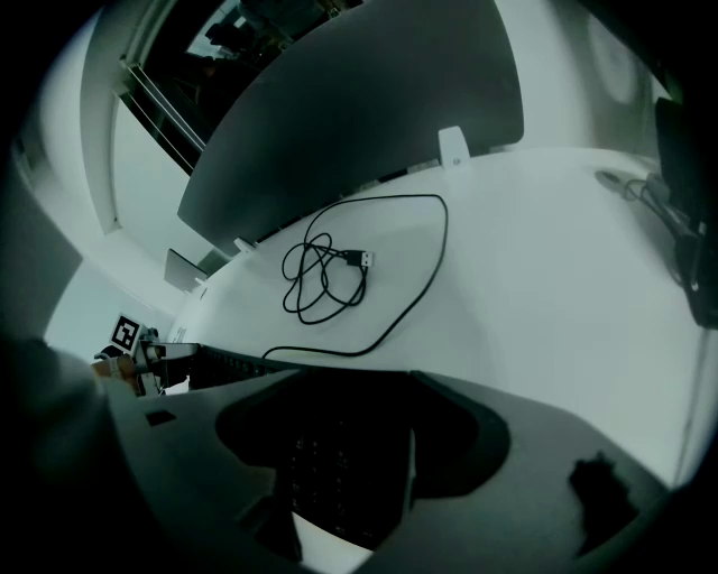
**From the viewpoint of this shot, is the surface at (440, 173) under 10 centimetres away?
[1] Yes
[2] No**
2

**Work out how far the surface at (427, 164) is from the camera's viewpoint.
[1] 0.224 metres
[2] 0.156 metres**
1

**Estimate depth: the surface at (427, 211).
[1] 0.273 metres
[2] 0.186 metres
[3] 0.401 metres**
2

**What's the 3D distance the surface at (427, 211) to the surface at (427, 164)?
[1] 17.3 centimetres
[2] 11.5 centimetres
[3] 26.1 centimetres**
2

